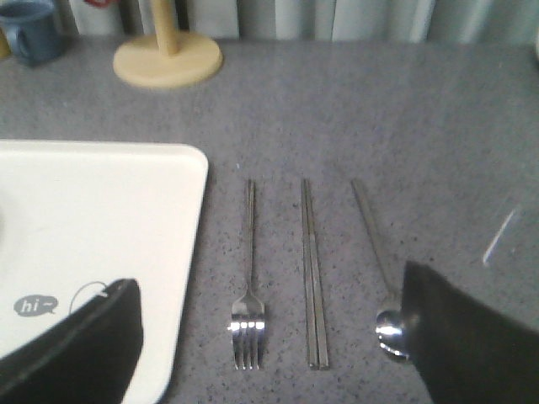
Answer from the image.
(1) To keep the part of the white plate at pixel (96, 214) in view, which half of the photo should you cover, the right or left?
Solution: right
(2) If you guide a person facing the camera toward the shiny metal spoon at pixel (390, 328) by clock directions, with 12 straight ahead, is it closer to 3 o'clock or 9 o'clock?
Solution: 9 o'clock
